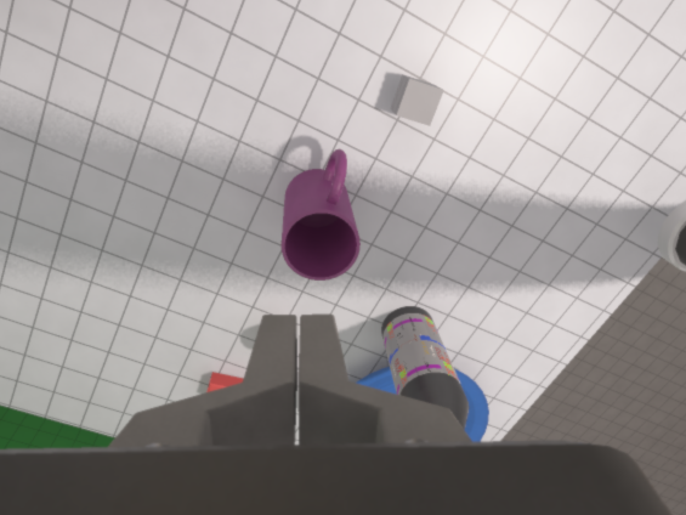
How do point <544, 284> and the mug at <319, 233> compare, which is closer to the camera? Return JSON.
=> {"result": "mug at <319, 233>"}
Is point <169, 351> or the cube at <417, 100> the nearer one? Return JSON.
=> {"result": "cube at <417, 100>"}
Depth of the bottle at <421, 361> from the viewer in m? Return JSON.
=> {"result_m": 0.482}
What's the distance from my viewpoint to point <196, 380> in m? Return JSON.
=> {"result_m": 0.594}
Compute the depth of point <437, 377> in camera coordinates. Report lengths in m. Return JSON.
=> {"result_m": 0.461}
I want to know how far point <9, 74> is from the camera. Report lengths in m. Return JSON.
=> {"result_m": 0.418}
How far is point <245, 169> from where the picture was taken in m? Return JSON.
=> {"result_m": 0.476}
